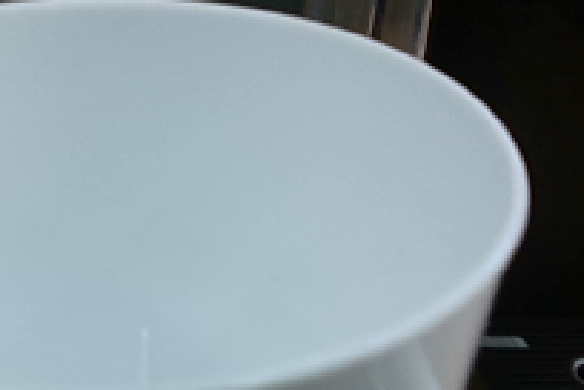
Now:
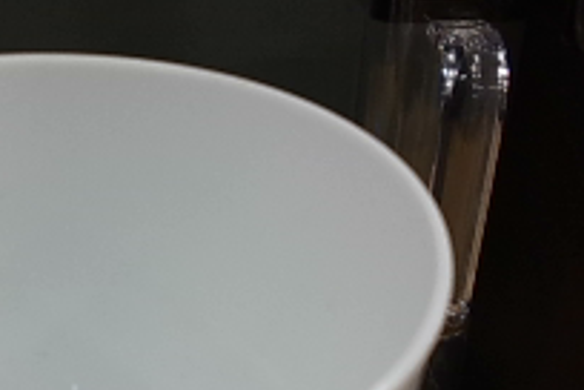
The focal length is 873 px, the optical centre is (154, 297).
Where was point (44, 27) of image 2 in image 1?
out of view
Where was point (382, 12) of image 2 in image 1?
out of view
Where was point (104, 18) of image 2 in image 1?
out of view
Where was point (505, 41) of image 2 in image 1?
out of view
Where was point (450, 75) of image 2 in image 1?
out of view
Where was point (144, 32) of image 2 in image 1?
out of view
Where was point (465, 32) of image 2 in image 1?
out of view
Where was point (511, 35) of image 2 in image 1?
out of view
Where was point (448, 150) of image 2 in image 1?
out of view
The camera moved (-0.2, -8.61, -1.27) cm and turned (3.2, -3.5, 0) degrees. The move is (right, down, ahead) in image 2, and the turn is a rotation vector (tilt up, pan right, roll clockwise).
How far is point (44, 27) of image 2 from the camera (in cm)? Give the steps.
Match in image 1: out of view, so can't triangulate
Estimated depth ≈ 64.0 cm
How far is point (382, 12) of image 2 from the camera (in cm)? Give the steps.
Match in image 1: out of view, so can't triangulate
Estimated depth ≈ 40.9 cm
